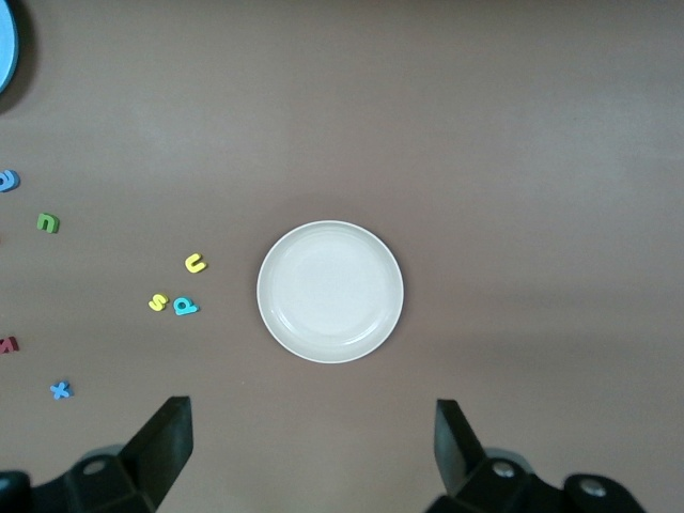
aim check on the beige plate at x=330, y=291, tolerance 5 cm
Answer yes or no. yes
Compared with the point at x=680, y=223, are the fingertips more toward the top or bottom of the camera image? bottom
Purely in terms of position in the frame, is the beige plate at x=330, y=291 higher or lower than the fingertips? higher
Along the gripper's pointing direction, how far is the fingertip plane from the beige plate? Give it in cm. 41.1
